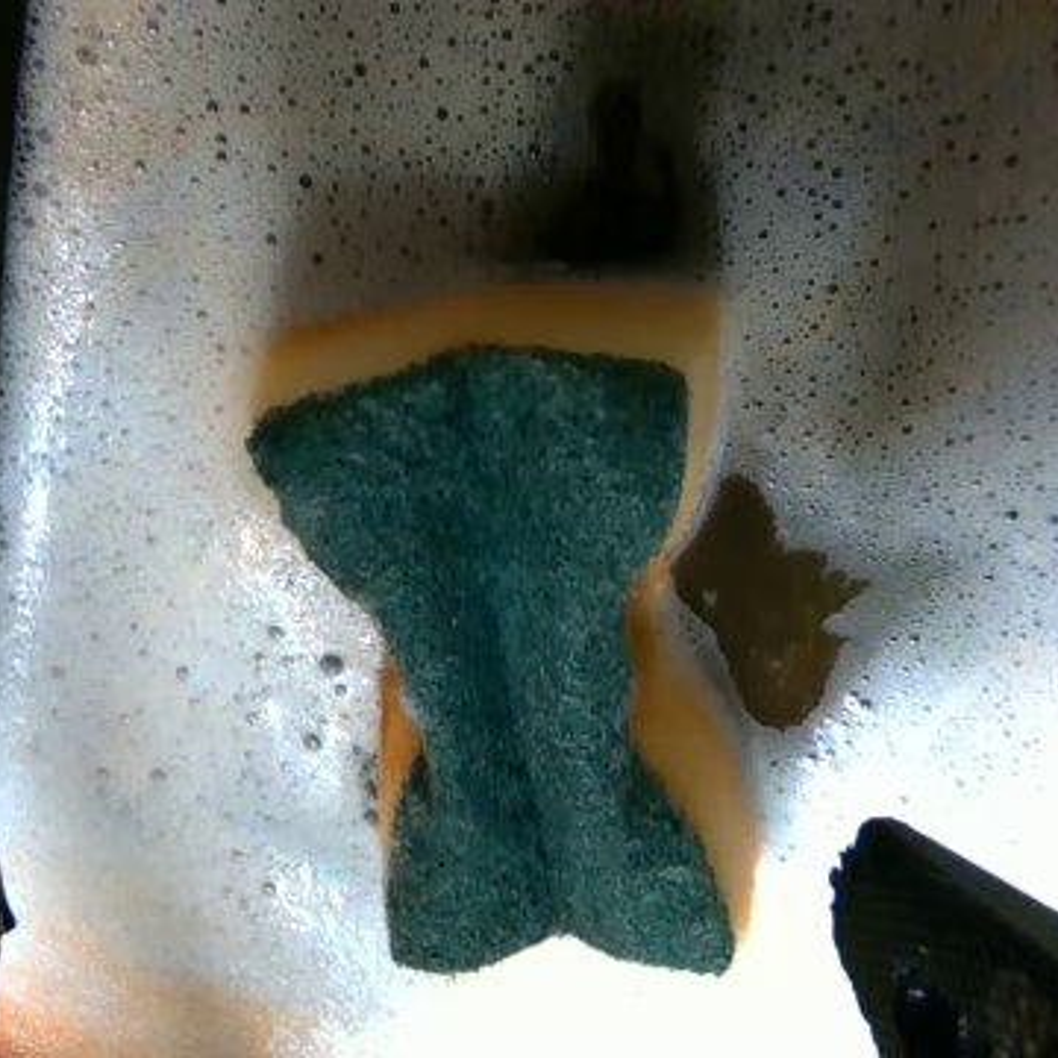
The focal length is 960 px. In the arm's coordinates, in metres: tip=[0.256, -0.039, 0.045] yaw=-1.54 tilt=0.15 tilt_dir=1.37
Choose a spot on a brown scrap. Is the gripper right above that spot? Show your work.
Brown scrap: at (762, 601)
Going straight down, the gripper lands at: (424, 787)
Offset right in the image ≈ 0.041 m
Offset up in the image ≈ 0.009 m
Image right, in the arm's axes = (cos(yaw), sin(yaw)) = (cos(-1.54), sin(-1.54)) = (0.031, -1.000)
Image up, in the arm's axes = (-sin(yaw), cos(yaw)) = (1.000, 0.031)
Move = offset right · image right + offset up · image up = 0.041 · (0.031, -1.000) + 0.009 · (1.000, 0.031) = (0.010, -0.041) m
New position = tip + move = (0.256, -0.039) + (0.010, -0.041) = (0.266, -0.080) m
Distance to move = √(0.010² + (-0.041)²) = 0.042 m
Lined up (within 0.02 m)? 0.042 ≥ 0.02, so no
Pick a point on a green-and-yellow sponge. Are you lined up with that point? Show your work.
Green-and-yellow sponge: at (533, 677)
Going straight down, the gripper lands at: (424, 787)
Offset right in the image ≈ 0.011 m
Offset up in the image ≈ 0.015 m
Image right, in the arm's axes = (cos(yaw), sin(yaw)) = (cos(-1.54), sin(-1.54)) = (0.031, -1.000)
Image up, in the arm's axes = (-sin(yaw), cos(yaw)) = (1.000, 0.031)
Move = offset right · image right + offset up · image up = 0.011 · (0.031, -1.000) + 0.015 · (1.000, 0.031) = (0.015, -0.011) m
New position = tip + move = (0.256, -0.039) + (0.015, -0.011) = (0.271, -0.050) m
Distance to move = √(0.015² + (-0.011)²) = 0.019 m
Lined up (within 0.02 m)? 0.019 < 0.02, so yes
